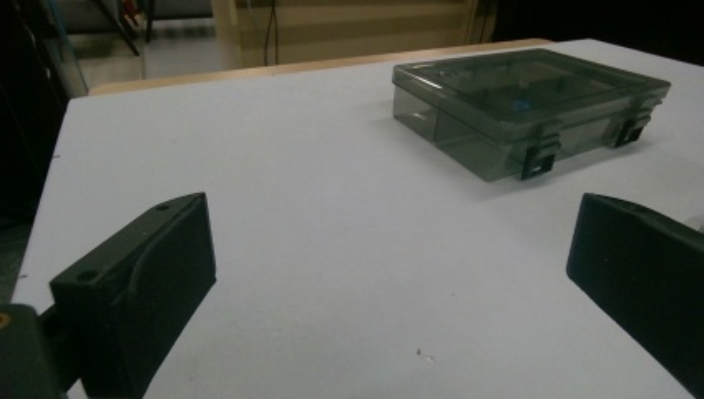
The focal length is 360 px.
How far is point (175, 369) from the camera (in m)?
0.140
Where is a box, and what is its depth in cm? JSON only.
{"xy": [513, 110], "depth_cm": 24.8}
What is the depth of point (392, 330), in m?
0.159
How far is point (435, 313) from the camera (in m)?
0.167
